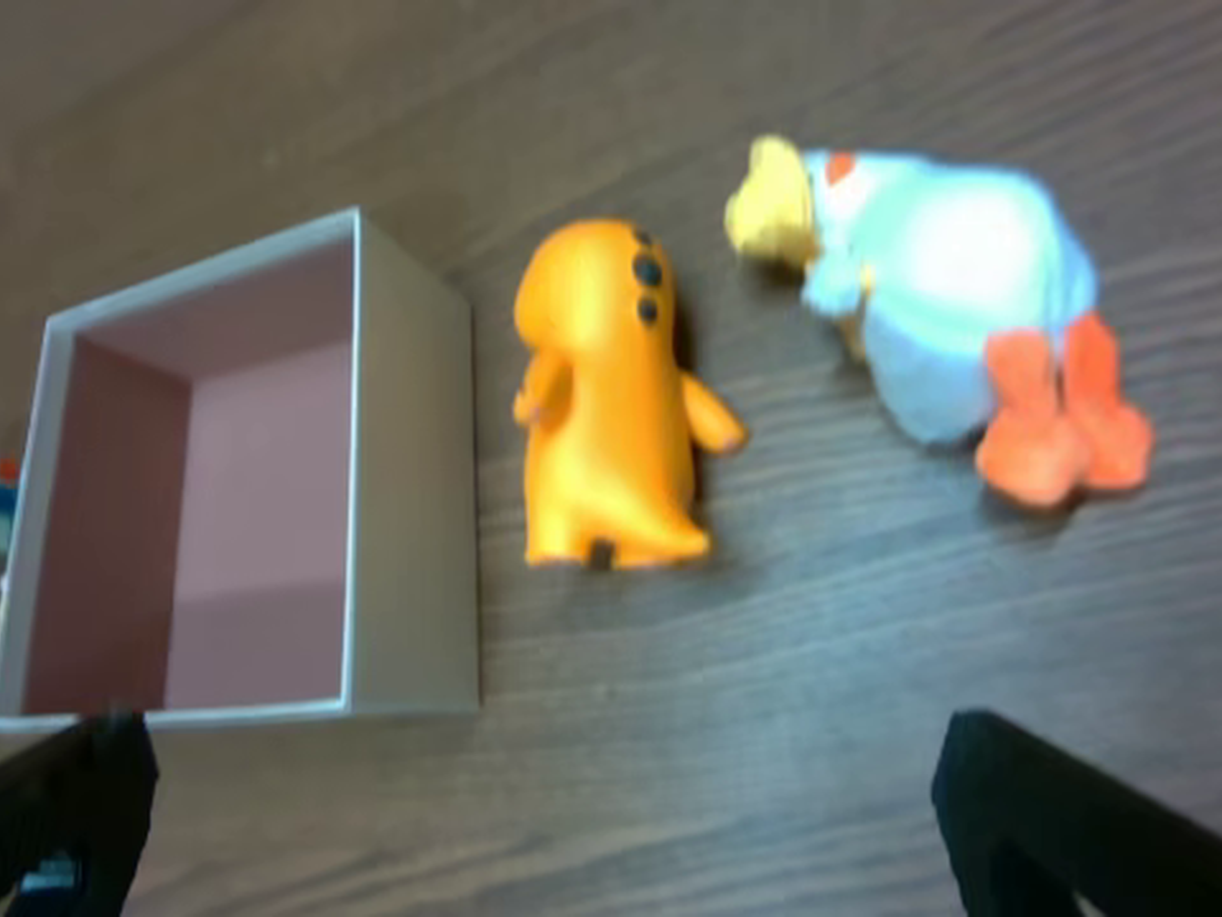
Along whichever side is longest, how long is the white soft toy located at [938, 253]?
152 mm.
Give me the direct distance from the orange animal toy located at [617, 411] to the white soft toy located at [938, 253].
112 mm.
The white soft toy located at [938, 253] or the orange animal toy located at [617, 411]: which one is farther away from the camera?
The orange animal toy.
